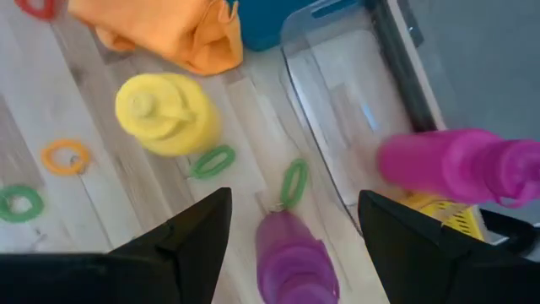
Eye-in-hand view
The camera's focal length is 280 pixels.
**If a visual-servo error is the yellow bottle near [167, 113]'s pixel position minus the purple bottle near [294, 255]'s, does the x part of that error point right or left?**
Left

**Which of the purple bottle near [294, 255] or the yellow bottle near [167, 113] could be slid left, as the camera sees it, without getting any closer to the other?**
The yellow bottle

